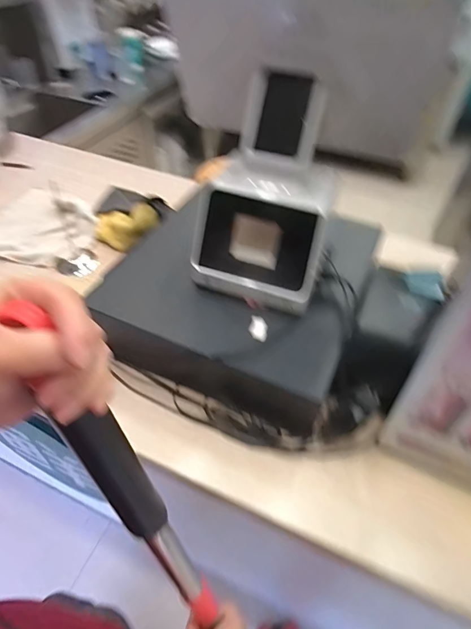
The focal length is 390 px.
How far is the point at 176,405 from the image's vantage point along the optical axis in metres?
0.518

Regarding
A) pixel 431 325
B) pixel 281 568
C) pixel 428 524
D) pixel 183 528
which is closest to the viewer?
pixel 431 325

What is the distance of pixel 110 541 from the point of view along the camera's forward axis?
1142 millimetres

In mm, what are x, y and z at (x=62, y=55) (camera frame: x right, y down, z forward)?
(-668, -997, 1513)

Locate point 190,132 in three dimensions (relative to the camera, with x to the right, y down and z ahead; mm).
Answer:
(-264, -1056, 2280)

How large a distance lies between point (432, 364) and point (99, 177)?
814 millimetres

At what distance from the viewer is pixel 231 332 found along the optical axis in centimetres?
48.2

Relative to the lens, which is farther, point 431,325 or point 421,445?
point 421,445

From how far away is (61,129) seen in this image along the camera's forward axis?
1.290 m

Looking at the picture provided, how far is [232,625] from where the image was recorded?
425mm

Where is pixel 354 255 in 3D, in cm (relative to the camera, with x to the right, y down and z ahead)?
(18.1, -8.9, 59.6)

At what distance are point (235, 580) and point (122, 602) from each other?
329mm

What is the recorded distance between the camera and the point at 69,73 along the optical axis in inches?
62.23

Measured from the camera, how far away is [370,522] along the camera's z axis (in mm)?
427

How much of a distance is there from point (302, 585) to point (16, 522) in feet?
2.546

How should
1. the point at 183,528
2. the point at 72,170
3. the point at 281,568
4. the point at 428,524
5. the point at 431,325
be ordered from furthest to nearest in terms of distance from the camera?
the point at 183,528 → the point at 281,568 → the point at 72,170 → the point at 428,524 → the point at 431,325

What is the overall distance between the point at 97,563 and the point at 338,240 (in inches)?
43.72

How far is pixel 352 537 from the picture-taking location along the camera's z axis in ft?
1.355

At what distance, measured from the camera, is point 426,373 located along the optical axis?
16.08 inches

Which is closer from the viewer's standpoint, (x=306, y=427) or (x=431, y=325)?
(x=431, y=325)

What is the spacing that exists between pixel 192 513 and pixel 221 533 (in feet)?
0.325

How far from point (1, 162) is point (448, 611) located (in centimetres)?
110.4

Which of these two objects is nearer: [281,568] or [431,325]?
[431,325]
